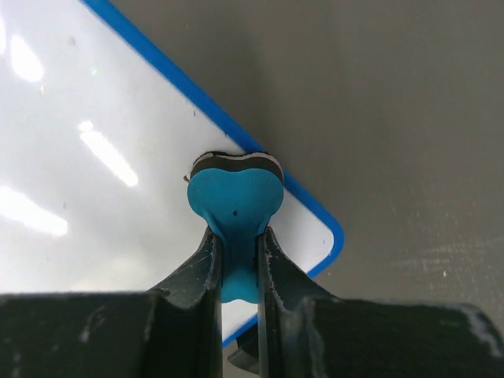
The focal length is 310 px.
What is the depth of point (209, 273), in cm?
9.7
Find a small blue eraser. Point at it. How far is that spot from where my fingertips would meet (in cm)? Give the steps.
Where the fingertips would meet: at (244, 233), depth ≈ 14.9 cm
Small blue eraser: at (235, 201), depth ≈ 12.2 cm
Ahead = object depth - fingertip depth = 12.2 - 14.9 = -2.7 cm
Right of the fingertips ≈ -0.3 cm
Down from the fingertips ≈ -1.6 cm
Total distance = √(ahead² + right² + down²) = √((-2.7)² + (-0.3)² + (-1.6)²) = 3.2 cm
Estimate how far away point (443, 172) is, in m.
0.182
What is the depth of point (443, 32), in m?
0.164
